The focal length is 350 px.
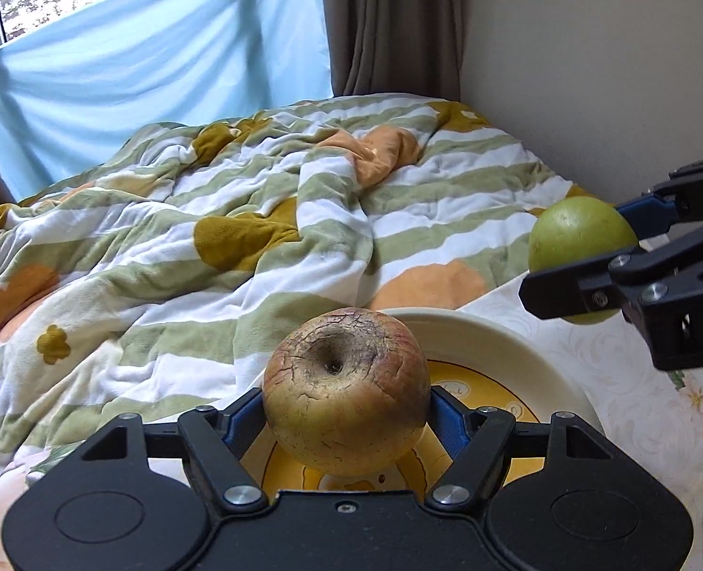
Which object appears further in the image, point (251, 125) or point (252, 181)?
point (251, 125)

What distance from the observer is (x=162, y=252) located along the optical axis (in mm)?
492

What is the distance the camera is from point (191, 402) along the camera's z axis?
34.4 cm

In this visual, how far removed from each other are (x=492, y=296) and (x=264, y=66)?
118.7 cm

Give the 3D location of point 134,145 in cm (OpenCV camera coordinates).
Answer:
(-61.6, -41.4, 81.4)

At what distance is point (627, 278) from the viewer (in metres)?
0.073

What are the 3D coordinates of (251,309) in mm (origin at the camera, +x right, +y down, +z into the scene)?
(-123, 29, 422)

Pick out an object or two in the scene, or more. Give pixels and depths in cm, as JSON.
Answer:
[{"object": "plate", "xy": [499, 333], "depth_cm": 17.6}]

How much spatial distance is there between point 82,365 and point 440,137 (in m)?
0.851

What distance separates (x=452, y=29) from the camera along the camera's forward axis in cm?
91.6

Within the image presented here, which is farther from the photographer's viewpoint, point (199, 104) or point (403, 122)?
point (199, 104)

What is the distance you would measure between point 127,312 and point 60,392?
0.558 ft

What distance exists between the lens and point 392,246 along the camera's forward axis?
21.33 inches

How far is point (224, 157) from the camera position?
2.528 ft

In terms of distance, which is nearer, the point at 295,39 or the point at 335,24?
the point at 335,24

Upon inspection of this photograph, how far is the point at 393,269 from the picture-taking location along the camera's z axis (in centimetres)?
49.4

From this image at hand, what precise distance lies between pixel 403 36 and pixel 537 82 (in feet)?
1.609

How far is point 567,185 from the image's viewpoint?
1.947ft
